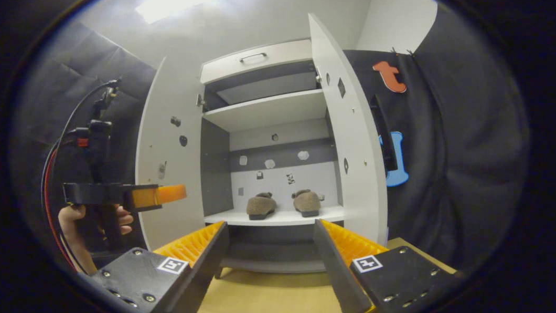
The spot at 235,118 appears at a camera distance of 68.3 centimeters.
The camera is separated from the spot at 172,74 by 40.5 centimeters.
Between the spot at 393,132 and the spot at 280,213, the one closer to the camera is the spot at 280,213.
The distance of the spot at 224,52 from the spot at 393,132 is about 184.8 centimeters.
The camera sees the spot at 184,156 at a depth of 47.1 centimeters.
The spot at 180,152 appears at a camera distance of 45.4 centimeters.
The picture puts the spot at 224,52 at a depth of 148.4 centimeters.
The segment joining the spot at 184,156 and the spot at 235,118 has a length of 30.3 centimeters.
